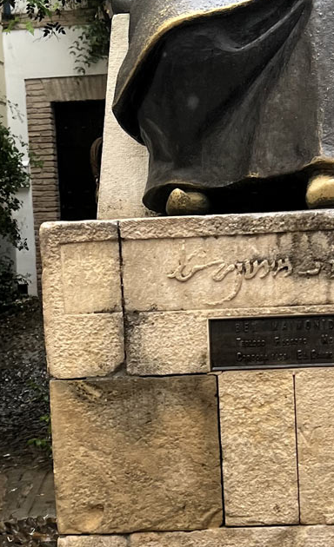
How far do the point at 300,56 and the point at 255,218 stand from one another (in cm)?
43

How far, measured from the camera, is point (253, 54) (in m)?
2.07

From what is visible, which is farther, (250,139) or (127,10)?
(127,10)

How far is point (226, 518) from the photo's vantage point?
2034mm

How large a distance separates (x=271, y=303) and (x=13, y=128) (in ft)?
30.4

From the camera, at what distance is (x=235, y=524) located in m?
2.04

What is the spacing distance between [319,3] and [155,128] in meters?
0.53

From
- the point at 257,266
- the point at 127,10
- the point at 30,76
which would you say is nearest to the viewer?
the point at 257,266

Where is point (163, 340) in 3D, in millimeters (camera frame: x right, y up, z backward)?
(-7, -148, -1990)

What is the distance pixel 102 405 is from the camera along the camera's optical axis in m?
2.02

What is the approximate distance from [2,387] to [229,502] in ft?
15.1

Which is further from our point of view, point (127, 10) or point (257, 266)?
point (127, 10)

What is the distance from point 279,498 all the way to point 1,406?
4.11 metres

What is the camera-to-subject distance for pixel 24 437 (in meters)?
5.08

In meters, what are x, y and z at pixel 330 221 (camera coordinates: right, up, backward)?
(0.36, 0.11, -1.90)

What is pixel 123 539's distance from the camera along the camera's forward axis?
2.07 meters

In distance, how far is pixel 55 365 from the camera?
6.61ft

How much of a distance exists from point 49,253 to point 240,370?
19.8 inches

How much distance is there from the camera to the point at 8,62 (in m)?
9.98

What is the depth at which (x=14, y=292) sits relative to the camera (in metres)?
10.5

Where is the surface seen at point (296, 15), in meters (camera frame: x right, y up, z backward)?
(0.31, 0.63, -2.02)

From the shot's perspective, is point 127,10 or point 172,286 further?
point 127,10

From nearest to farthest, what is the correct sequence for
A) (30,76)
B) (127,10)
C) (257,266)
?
1. (257,266)
2. (127,10)
3. (30,76)
